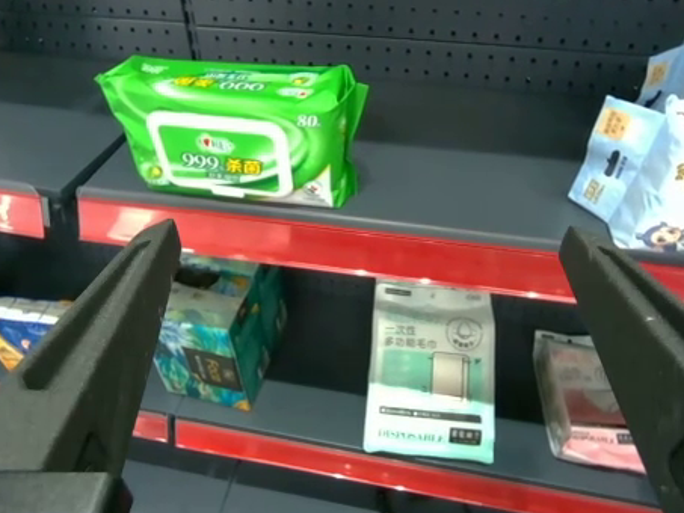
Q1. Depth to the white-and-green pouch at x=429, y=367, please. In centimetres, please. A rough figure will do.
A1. 69cm

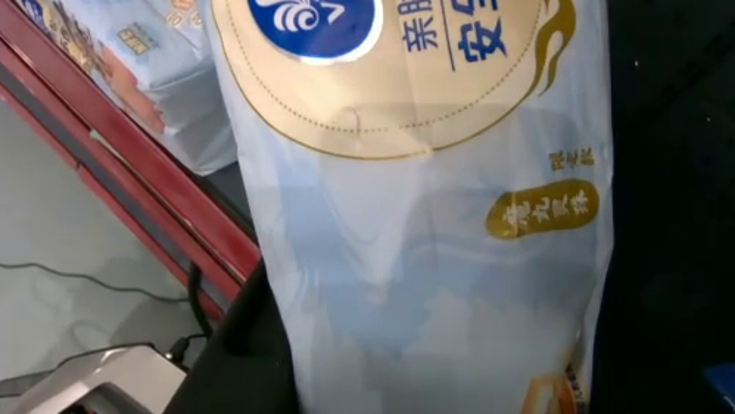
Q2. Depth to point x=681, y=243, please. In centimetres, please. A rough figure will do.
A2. 37cm

